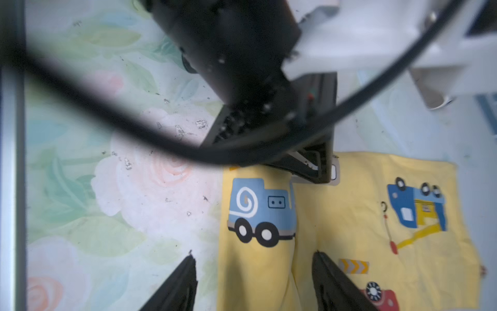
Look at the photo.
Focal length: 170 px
The depth at the cloth at pixel x=384, y=219 is 0.221 metres.
Seen from the wrist camera, the cloth at pixel x=384, y=219 is offset from the fingertips by 0.168 metres to the right.
